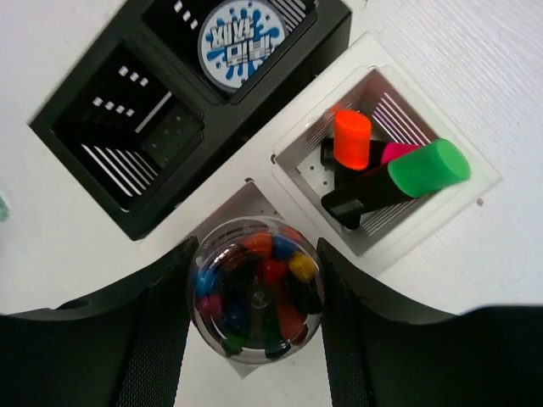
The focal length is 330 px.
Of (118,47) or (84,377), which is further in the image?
(118,47)

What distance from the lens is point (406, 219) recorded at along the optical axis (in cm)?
17.9

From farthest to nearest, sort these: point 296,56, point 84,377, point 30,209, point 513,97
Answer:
1. point 30,209
2. point 513,97
3. point 296,56
4. point 84,377

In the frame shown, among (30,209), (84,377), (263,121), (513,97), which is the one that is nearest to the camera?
(84,377)

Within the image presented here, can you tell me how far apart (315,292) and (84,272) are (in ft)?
1.141

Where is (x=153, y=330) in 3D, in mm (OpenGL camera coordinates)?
(-33, -34, -92)

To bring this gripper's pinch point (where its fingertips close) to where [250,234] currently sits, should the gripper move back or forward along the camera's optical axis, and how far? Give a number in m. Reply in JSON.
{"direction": "back", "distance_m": 0.048}

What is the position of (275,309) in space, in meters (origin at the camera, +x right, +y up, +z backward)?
(0.001, -0.030, -0.100)

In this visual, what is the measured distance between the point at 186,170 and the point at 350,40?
204 millimetres

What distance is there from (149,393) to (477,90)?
0.327 metres

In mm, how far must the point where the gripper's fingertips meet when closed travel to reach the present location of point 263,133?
73

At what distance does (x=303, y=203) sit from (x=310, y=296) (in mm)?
92

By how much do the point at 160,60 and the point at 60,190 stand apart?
246 millimetres

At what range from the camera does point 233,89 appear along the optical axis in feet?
0.740

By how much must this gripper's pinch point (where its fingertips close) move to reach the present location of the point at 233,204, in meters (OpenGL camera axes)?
(-0.017, 0.019, -0.057)

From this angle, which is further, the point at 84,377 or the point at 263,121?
the point at 263,121

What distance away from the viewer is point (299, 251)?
0.332 feet

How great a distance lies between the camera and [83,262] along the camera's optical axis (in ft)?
1.201

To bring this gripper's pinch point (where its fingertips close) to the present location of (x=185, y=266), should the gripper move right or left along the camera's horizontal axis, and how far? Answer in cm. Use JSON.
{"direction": "left", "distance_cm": 2.6}

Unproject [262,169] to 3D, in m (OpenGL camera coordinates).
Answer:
(-0.005, 0.023, -0.192)

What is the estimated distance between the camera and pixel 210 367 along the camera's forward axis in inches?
13.73

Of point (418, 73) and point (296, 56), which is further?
point (418, 73)

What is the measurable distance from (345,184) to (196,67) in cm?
13.8

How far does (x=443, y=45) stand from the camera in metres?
0.288

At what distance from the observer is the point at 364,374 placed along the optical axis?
73mm

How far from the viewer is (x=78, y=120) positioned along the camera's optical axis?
22.6cm

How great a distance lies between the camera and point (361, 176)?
8.27 inches
